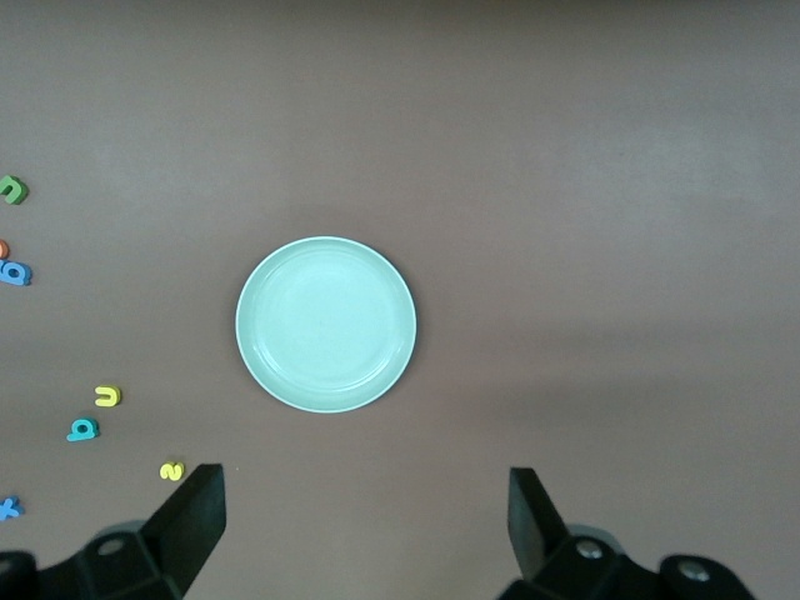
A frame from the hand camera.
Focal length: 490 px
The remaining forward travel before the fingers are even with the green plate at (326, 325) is 39.3 centimetres.
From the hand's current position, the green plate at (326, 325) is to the left.
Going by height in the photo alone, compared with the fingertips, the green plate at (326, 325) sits higher.
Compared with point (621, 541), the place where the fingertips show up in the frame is higher.
